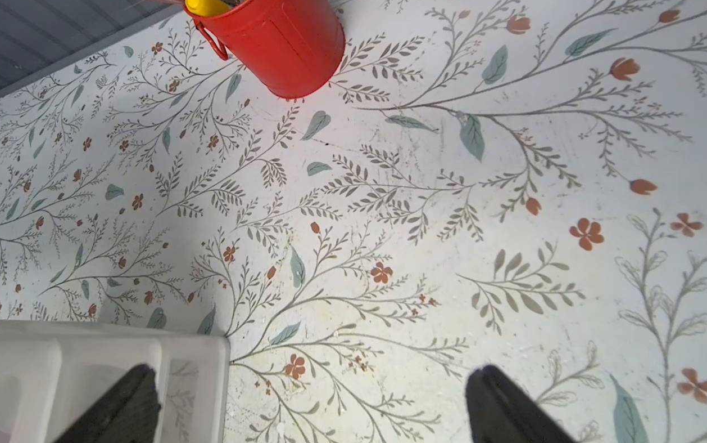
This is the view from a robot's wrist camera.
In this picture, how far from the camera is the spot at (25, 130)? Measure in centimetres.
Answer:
It's 50.8 centimetres away.
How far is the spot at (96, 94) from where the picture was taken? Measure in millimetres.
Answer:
Maybe 463 millimetres.
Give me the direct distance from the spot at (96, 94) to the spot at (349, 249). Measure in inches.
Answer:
I'd say 16.5 inches.
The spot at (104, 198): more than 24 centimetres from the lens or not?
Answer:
Yes
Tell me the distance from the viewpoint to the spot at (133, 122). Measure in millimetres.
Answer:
About 424 millimetres from the camera.
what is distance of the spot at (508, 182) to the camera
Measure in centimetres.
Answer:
Depth: 26.2 centimetres.
